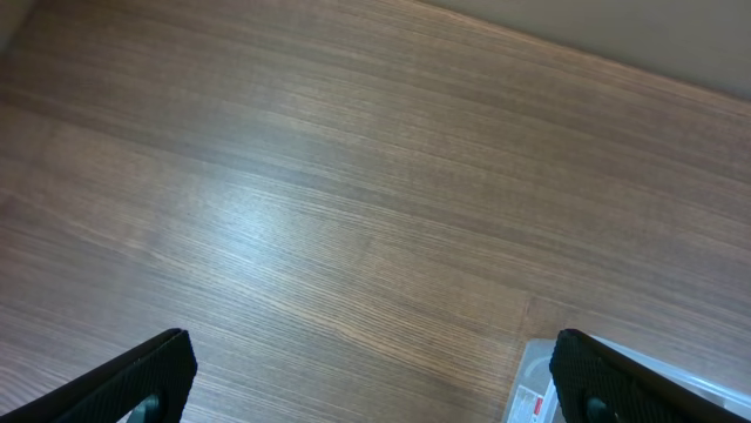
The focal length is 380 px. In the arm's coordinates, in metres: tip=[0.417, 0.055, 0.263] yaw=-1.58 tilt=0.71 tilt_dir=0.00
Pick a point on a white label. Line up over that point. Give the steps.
White label: pixel (528, 400)
Where the gripper would land: (376, 320)
Gap right in the image ~ 0.139 m
Gap up in the image ~ -0.069 m
Image right, in the arm's axes = (cos(yaw), sin(yaw)) = (cos(-1.58), sin(-1.58)) = (-0.009, -1.000)
Image up, in the arm's axes = (-sin(yaw), cos(yaw)) = (1.000, -0.009)
Move = gap right * image right + gap up * image up = 0.139 * (-0.009, -1.000) + (-0.069) * (1.000, -0.009) = (-0.070, -0.138) m
New position = tip + move = (0.417, 0.055) + (-0.070, -0.138) = (0.347, -0.083) m
Length of the move = sqrt((-0.070)**2 + (-0.138)**2) = 0.155 m
Already lined up (within 0.02 m)? 0.155 >= 0.02, so no
